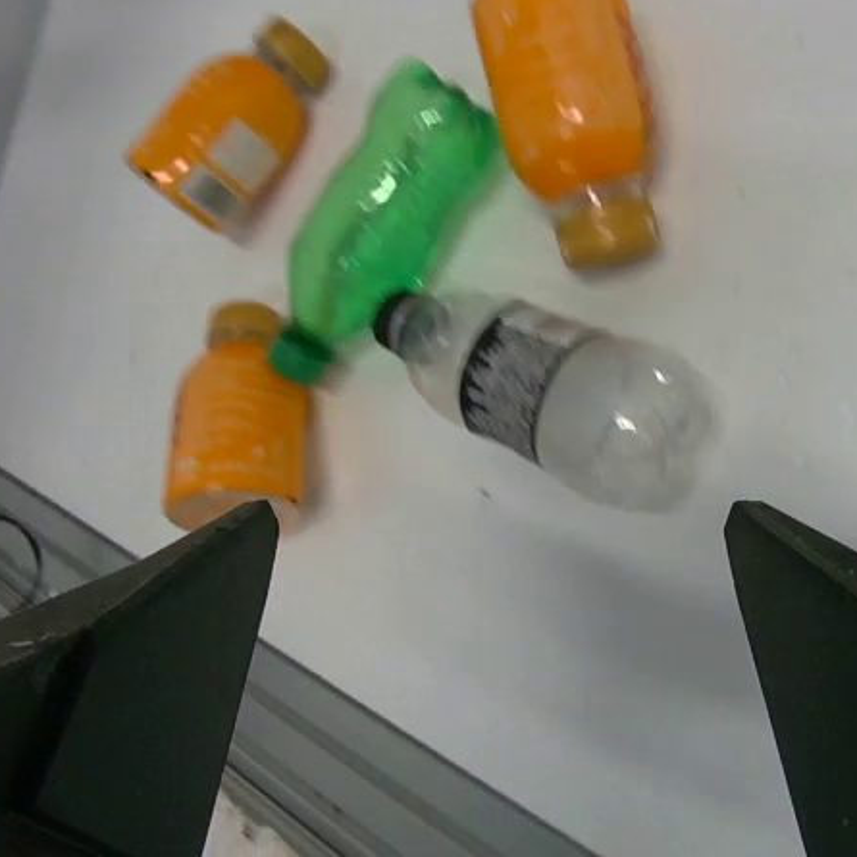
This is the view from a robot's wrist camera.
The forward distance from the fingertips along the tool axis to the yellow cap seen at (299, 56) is 33.9 cm.
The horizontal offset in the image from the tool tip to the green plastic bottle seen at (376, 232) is 5.7 cm left.
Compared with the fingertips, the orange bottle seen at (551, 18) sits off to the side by 2.0 cm right.
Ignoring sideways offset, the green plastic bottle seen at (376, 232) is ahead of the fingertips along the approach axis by 21.1 cm.
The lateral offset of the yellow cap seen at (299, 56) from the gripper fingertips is 11.1 cm left.
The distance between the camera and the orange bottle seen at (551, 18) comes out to 28.7 cm.
